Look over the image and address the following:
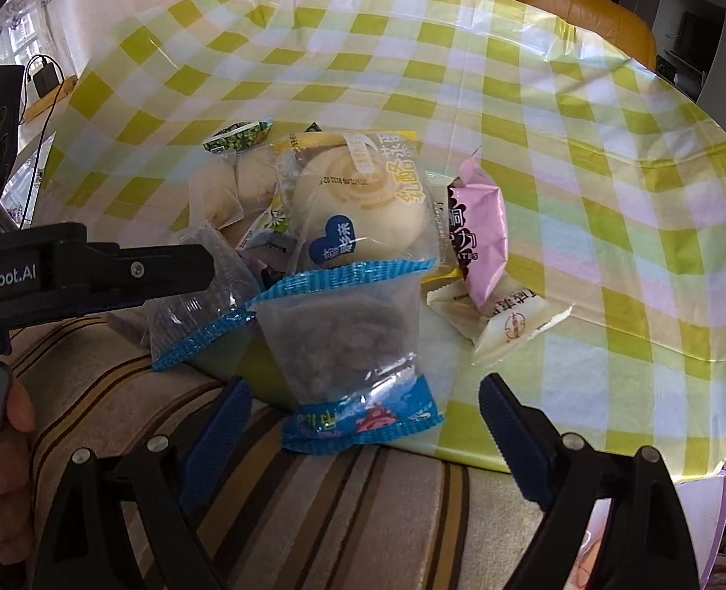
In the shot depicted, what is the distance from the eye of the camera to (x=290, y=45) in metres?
0.384

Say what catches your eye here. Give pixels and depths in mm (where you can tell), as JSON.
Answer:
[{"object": "white packet", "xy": [509, 322], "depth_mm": 135}, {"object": "bun packet", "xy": [363, 201], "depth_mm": 139}, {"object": "pink packet", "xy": [478, 237], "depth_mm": 145}, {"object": "purple-edged box", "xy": [715, 519]}]

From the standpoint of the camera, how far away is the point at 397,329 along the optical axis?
0.124 metres

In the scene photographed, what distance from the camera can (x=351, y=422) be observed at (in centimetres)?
11.6

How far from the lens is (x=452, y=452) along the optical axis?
0.453ft

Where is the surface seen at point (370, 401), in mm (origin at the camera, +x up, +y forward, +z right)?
(-42, 116, 3)

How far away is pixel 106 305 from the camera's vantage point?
78 millimetres

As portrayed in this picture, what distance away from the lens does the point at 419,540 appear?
0.301ft

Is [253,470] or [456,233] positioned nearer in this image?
[253,470]

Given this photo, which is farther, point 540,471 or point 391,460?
point 391,460

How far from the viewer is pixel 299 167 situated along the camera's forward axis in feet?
0.455

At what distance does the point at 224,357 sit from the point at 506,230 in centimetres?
16.4

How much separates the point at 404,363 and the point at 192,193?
197mm

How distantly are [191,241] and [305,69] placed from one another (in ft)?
1.219

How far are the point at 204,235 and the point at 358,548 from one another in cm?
16.0

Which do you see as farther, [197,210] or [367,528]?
[197,210]

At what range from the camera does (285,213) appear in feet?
0.554

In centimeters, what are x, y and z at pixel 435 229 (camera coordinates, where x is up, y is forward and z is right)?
(3.3, 15.1, 3.6)
